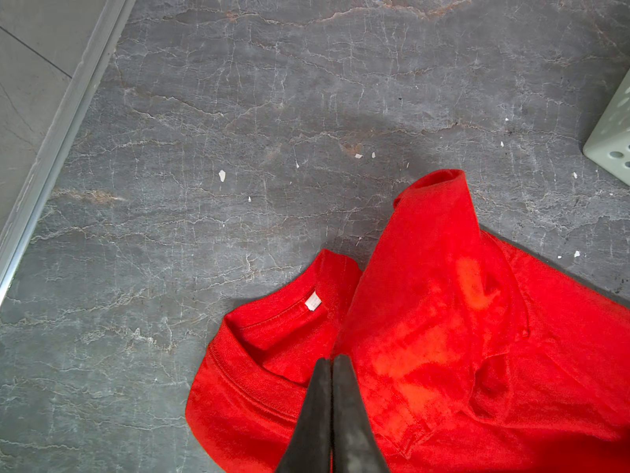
**How far into the scene is the point at (321, 234), counting from the camera?
A: 6.4 inches
B: 9.6 inches
C: 4.3 inches**
B

**I'd like the distance from the camera to the point at (229, 135).
A: 10.1 inches
B: 4.6 inches**
A

**distance camera the point at (461, 168)
A: 4.7 inches
B: 9.4 inches**
B

**the camera and the point at (158, 334) less than 6 inches apart?
A: No
B: Yes**
A

**Tell me the distance between the point at (344, 243) and the point at (299, 115).
A: 1.0 inches
B: 2.8 inches
C: 4.9 inches
D: 1.7 inches**
C

**camera to the point at (344, 243) distance pls
A: 5.6 inches
B: 9.5 inches**
B

**Tell me if the point at (299, 115) is beyond 5 inches from the camera.
A: Yes
B: No**
A

